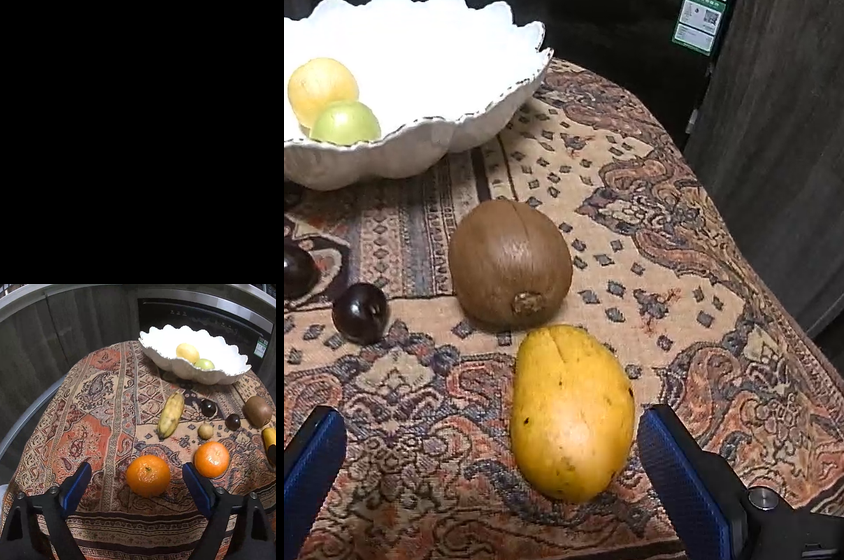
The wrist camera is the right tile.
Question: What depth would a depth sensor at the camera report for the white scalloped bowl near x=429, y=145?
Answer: approximately 21.4 cm

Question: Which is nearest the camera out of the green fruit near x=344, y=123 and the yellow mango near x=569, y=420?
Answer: the yellow mango

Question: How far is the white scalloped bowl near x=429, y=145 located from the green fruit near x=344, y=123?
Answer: approximately 6.6 cm

